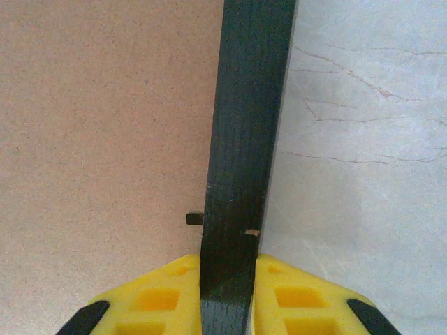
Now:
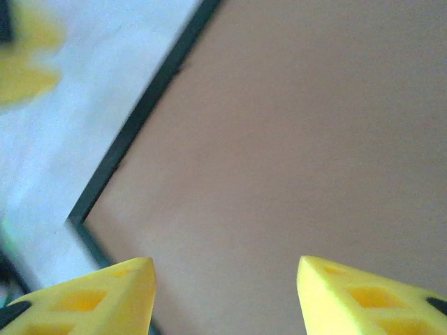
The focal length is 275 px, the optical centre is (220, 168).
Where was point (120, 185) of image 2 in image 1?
out of view
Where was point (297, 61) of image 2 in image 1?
out of view
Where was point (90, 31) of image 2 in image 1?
out of view
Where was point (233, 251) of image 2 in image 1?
out of view
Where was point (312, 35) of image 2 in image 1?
out of view
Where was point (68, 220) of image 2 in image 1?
out of view
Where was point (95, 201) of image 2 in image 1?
out of view
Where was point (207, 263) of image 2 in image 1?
out of view
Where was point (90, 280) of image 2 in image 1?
on the gripper
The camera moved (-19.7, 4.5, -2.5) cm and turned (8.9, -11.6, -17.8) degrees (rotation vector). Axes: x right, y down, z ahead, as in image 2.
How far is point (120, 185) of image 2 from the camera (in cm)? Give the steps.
In image 1: out of view, so can't triangulate
Depth by eye ≈ 29.1 cm
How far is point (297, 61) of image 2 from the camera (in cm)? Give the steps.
In image 1: out of view, so can't triangulate
Depth by eye ≈ 21.1 cm
